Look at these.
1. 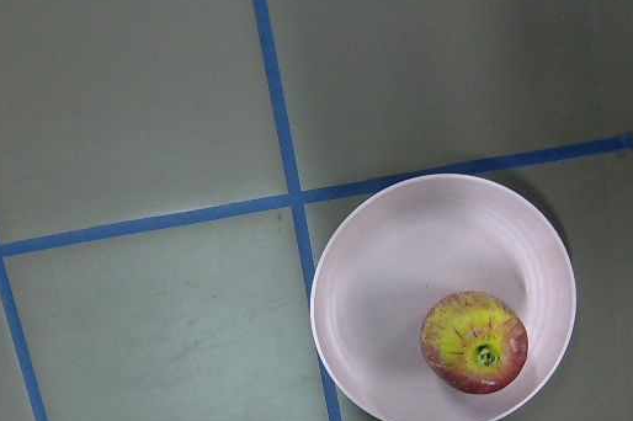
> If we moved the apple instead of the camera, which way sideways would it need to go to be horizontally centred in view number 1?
left
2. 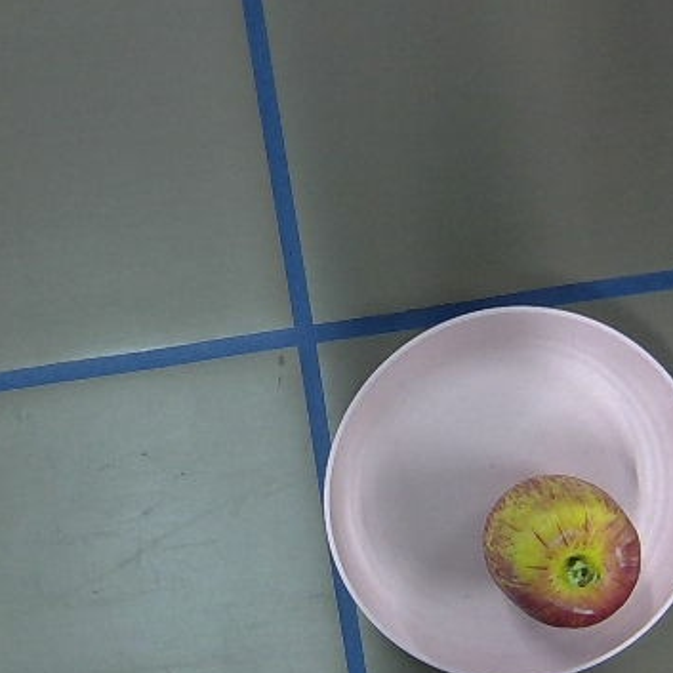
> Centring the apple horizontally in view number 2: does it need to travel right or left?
left
